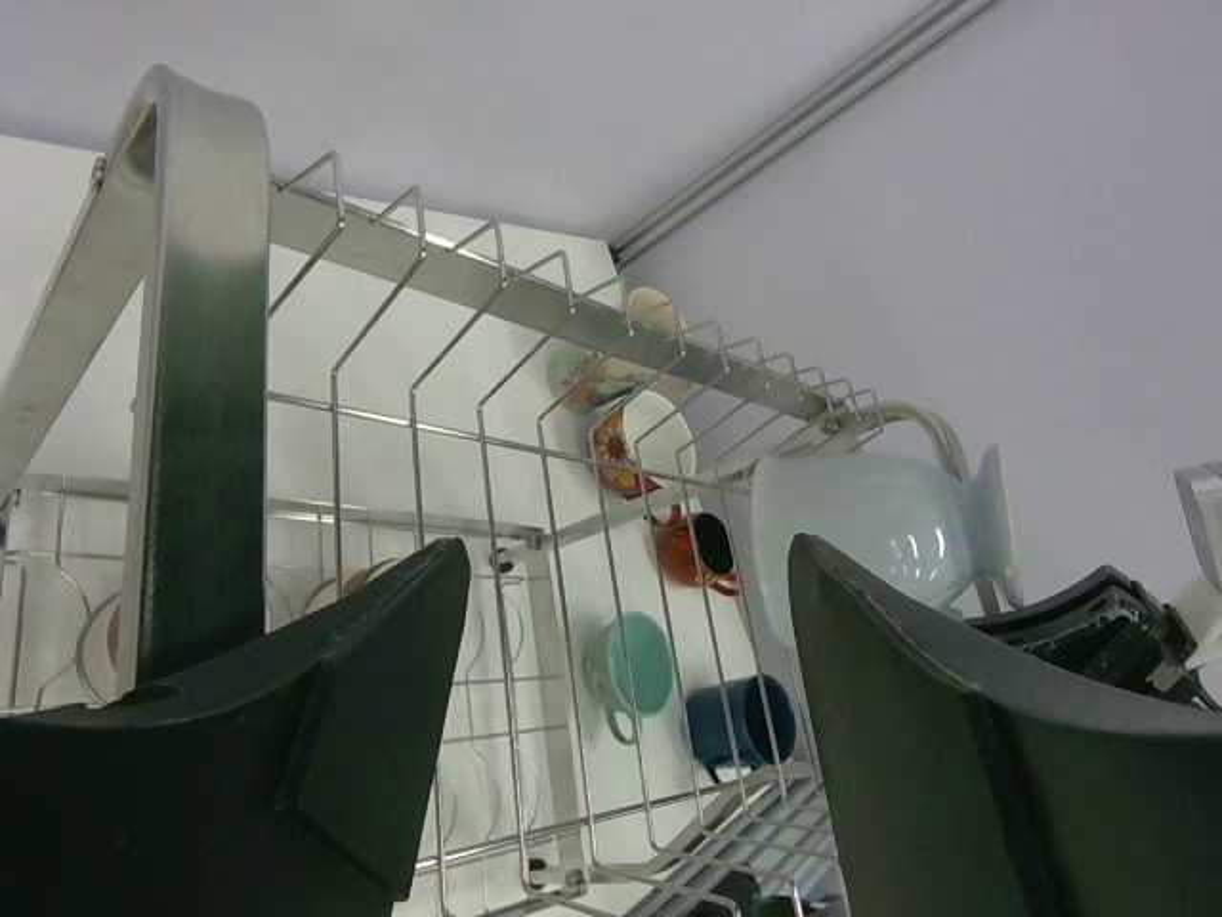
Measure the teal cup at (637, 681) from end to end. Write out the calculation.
True size: about 9.0 cm
Edges: (608, 627), (654, 713)
Size in pixels = sqrt((654 - 608)^2 + (713 - 627)^2) = 98 px
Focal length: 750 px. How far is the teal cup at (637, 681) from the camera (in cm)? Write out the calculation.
Depth = focal length * true size / size in pixels = 750 * 9.0 / 98 = 68.9 cm
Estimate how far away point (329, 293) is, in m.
0.656
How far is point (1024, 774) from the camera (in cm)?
6.1
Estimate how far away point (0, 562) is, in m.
0.410
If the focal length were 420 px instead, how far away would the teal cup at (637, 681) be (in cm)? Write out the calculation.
Depth = focal length * true size / size in pixels = 420 * 9.0 / 98 = 38.6 cm
